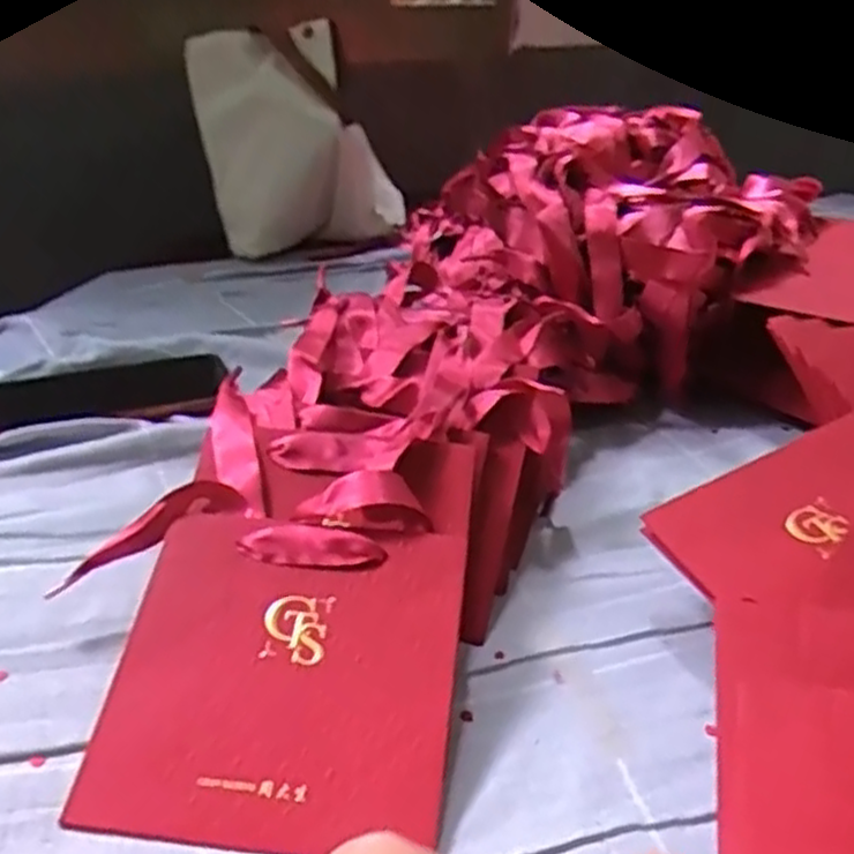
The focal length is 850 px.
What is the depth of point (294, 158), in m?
0.811
